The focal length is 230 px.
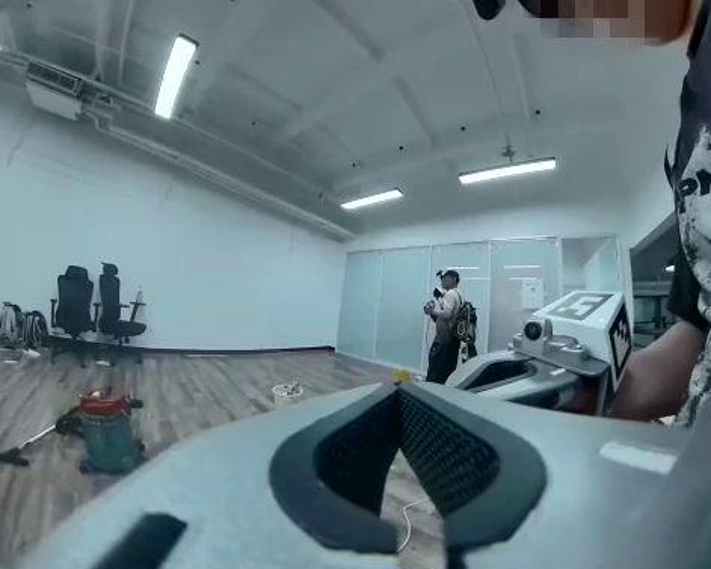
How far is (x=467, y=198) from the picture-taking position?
3708 millimetres

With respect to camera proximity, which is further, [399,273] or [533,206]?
[399,273]

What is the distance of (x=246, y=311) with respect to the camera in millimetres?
4120

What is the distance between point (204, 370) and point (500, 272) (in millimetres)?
4616

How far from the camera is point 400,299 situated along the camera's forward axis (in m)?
4.40

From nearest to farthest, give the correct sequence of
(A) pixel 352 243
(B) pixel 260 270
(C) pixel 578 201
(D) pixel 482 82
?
(D) pixel 482 82 → (C) pixel 578 201 → (B) pixel 260 270 → (A) pixel 352 243

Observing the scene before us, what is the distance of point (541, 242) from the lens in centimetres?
279.5

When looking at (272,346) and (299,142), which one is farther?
(272,346)

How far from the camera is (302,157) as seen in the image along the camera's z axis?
4121 mm

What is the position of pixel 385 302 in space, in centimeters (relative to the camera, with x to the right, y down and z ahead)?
(61.1, 37.5, 461.9)

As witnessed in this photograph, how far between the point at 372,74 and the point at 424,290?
3.50 meters

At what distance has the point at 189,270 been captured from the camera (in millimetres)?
3398

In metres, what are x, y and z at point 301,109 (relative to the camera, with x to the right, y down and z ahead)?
(-0.903, -2.614, 2.926)

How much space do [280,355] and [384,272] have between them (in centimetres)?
268.7

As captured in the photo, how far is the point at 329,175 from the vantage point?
459.6 cm

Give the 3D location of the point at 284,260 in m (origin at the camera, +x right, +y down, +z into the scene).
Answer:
(-1.460, -0.486, 4.646)

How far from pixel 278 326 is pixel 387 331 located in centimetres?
218.8

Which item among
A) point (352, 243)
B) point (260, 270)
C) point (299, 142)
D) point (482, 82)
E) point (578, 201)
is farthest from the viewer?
point (352, 243)

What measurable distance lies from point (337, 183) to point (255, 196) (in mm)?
1720

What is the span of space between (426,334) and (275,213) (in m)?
3.77

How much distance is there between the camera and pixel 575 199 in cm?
241.8

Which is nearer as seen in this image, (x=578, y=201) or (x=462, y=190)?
(x=578, y=201)

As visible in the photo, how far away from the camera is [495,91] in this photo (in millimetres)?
1361
